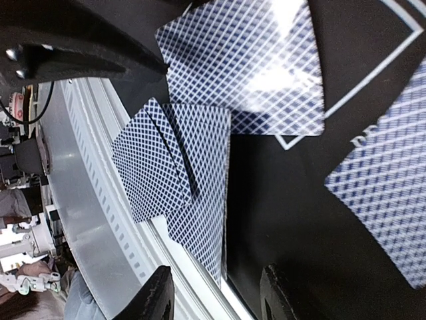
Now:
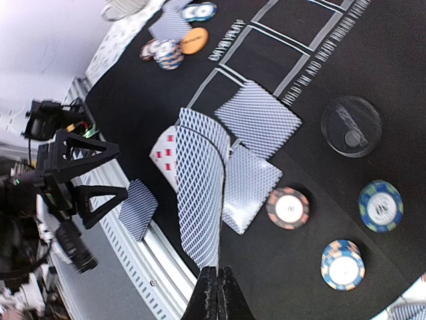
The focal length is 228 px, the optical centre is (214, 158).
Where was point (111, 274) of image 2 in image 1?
[107, 249]
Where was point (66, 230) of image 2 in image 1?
moved
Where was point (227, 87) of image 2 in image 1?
out of view
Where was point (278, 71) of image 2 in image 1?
out of view
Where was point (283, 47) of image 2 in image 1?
out of view
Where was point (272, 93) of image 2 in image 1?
out of view
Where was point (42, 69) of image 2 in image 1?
out of view
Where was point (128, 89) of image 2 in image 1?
out of view
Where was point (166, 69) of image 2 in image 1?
out of view
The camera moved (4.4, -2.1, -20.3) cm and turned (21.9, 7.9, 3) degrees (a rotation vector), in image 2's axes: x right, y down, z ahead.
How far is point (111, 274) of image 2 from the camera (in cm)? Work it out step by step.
Same point in image 1: (107, 249)
Lens distortion: too large to triangulate
Depth ≈ 37.3 cm
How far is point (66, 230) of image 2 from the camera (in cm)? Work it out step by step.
Same point in image 1: it moved, so can't triangulate
Depth ≈ 18.5 cm
